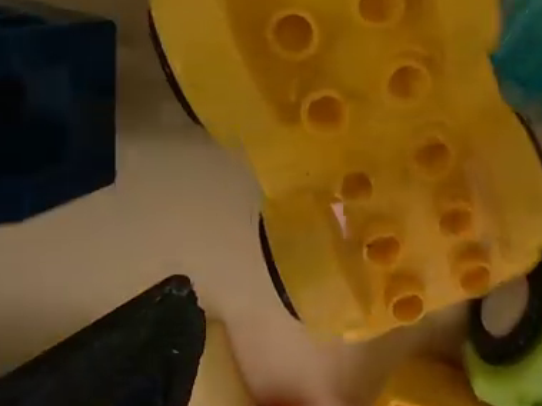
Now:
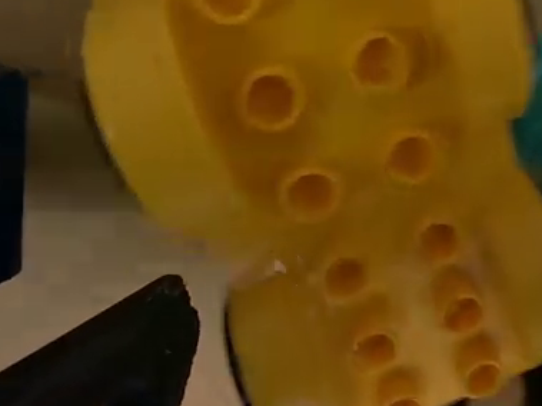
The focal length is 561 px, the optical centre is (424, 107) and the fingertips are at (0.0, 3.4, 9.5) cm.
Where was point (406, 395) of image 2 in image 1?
[411, 291]
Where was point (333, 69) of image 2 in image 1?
[341, 9]
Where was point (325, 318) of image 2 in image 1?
[341, 222]
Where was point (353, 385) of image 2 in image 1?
[368, 281]
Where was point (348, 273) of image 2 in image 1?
[359, 183]
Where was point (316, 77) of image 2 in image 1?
[328, 16]
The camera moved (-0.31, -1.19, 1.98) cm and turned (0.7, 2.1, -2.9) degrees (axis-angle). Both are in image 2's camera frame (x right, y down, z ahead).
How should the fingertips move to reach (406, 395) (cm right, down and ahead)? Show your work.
In image 1: (411, 291)
Lens distortion: small
With the camera's turn undone = (411, 291) rotated by (-0.7, -2.1, 2.9) degrees = (381, 298)
Disparity in y = 298 - 395 = -97 px
Pixels from centre = 298 - 107 = 191 px
Depth = (focal length × move down - pixels from centre × move ahead) / disparity = (561 × (-1.19) - 191 × 1.98) / (-97) = (-667.59 - 378.18) / (-97) = -1045.77 / (-97) = 10.8 cm
Right of the camera = (x - centre x) × depth / focal length = (406 - 424) × 10.8 / 561 = -0.3 cm
Down from the camera = (y - centre y) × depth / focal length = (395 - 107) × 10.8 / 561 = 5.5 cm
From the fingertips = (right, down, depth) - fingertips = (-0.3, 5.5, 10.8) - (0.0, 3.4, 9.5) = (-0.3, 2.1, 1.3) cm
Between the fingers? no
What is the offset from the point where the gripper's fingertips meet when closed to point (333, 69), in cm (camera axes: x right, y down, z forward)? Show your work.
In image 1: (341, 9)
Lens distortion: small
With the camera's turn undone = (341, 9) rotated by (-0.7, -2.1, 2.9) degrees = (325, 11)
Disparity in y = 11 - 69 = -58 px
Pixels from centre = 11 - 107 = -96 px
Depth = (focal length × move down - pixels from centre × move ahead) / disparity = (561 × (-1.19) - (-96) × 1.98) / (-58) = (-667.59 - (-190.08)) / (-58) = -477.51 / (-58) = 8.2 cm
Right of the camera = (x - centre x) × depth / focal length = (333 - 424) × 8.2 / 561 = -1.3 cm
Down from the camera = (y - centre y) × depth / focal length = (69 - 107) × 8.2 / 561 = -0.6 cm
From the fingertips = (right, down, depth) - fingertips = (-1.3, -0.6, 8.2) - (0.0, 3.4, 9.5) = (-1.3, -4.0, -1.3) cm
Between the fingers? no
